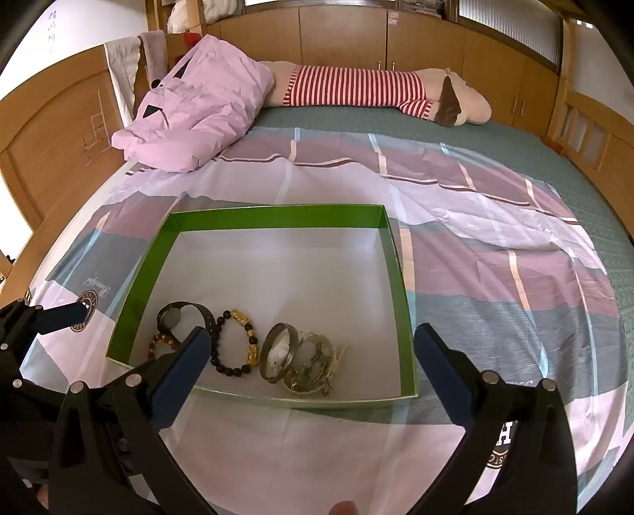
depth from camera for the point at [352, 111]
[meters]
About 0.732 metres.
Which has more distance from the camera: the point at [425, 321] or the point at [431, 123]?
The point at [431, 123], by depth.
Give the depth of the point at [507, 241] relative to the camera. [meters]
0.317 metres, roughly.
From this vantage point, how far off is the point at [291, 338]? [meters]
0.200 metres.
